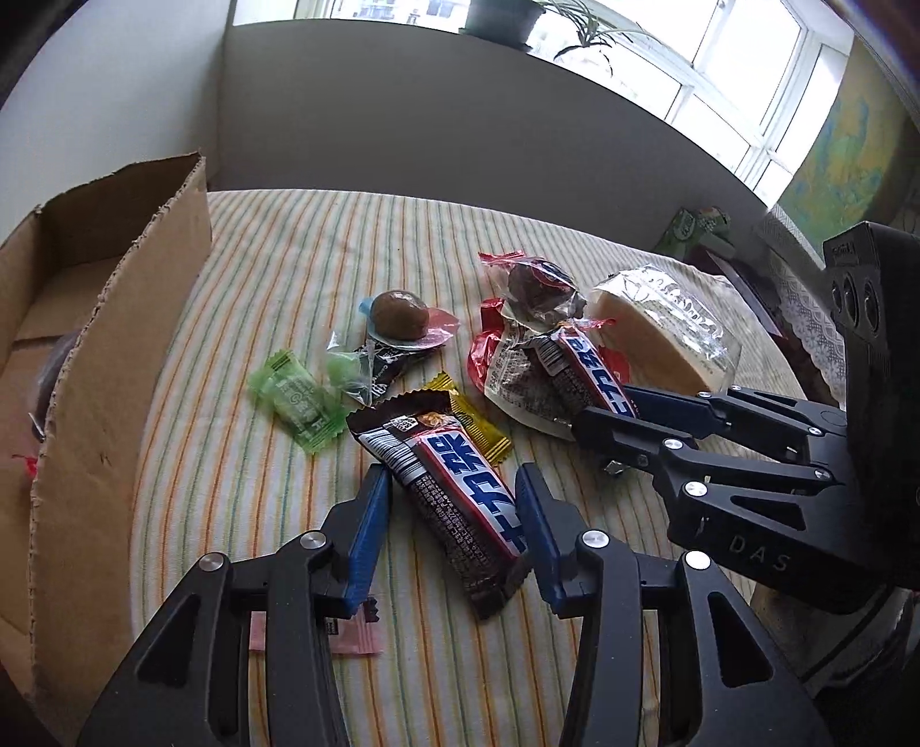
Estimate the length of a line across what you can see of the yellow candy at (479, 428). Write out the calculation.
Physical span ≈ 4.8 cm
Endpoints: (434, 377), (505, 457)
Span in pixels = √((505 - 434)² + (457 - 377)²) = 107 px
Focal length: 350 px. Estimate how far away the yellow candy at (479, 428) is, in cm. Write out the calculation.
Distance from the camera = focal length × physical span / span in pixels = 350 × 4.8 / 107 = 15.7 cm
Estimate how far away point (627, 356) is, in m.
0.212
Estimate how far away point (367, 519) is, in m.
0.088
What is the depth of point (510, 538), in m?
0.102
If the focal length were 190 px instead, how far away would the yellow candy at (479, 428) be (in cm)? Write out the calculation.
Distance from the camera = focal length × physical span / span in pixels = 190 × 4.8 / 107 = 8.5 cm
